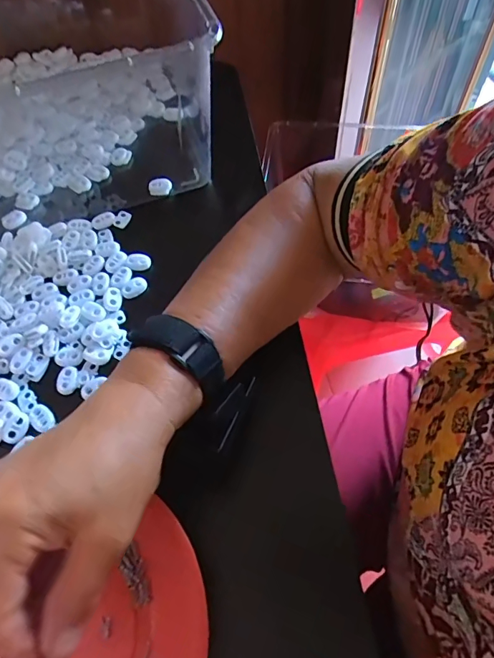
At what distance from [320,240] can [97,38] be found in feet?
1.445

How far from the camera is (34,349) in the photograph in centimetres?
35.9

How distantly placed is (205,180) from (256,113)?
14.69 inches

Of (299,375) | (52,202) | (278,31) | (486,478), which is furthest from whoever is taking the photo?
(278,31)

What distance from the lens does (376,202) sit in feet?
0.856

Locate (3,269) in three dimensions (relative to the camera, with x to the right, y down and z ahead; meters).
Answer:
(-0.211, -0.051, 0.391)

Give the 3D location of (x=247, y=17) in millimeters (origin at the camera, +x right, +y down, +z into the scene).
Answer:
(1, -439, 634)

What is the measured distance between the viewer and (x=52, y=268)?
1.307ft

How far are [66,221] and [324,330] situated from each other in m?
0.397

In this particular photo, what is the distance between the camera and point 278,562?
1.183 ft

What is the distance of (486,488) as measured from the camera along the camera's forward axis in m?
0.224

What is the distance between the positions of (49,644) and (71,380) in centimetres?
18.1

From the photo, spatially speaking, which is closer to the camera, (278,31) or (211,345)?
(211,345)

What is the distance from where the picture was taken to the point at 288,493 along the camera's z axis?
37.7 centimetres

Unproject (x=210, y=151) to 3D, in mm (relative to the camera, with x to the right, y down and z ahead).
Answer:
(-35, -166, 422)

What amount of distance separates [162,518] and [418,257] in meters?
0.220

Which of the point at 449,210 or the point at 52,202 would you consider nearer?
the point at 449,210

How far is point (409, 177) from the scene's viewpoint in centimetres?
25.2

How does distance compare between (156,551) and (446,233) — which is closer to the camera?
(446,233)

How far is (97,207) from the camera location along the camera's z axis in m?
0.435

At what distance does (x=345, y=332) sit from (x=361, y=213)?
1.389 feet

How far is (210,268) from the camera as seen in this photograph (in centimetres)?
29.9

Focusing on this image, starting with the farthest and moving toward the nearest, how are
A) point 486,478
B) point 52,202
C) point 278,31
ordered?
1. point 278,31
2. point 52,202
3. point 486,478
